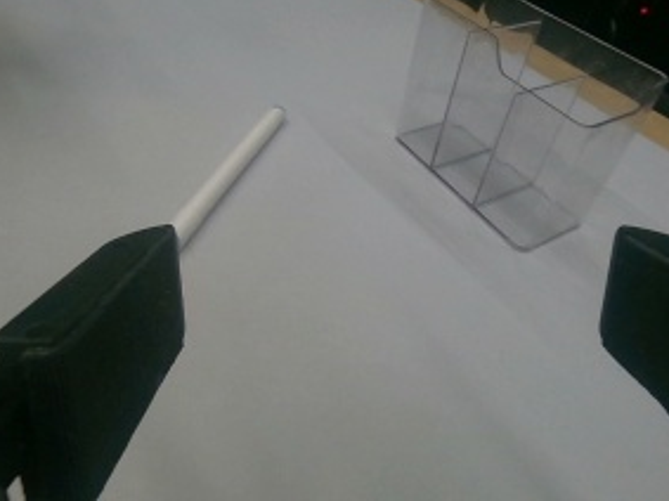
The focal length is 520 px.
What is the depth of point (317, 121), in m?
0.371
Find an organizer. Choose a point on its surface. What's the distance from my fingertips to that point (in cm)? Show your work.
Where the fingertips would meet: at (378, 247), depth ≈ 11.2 cm
Organizer: at (530, 100), depth ≈ 25.6 cm
Forward = object depth - fingertip depth = 25.6 - 11.2 = 14.4 cm
Right of the fingertips ≈ 8.8 cm
Down from the fingertips ≈ -6.5 cm
Distance = sqrt(forward^2 + right^2 + down^2) = sqrt(14.4^2 + 8.8^2 + (-6.5)^2) = 18.1 cm
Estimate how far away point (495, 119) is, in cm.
28.0
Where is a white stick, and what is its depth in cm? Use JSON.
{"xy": [192, 213], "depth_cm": 27.0}
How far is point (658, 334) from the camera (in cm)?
8.0
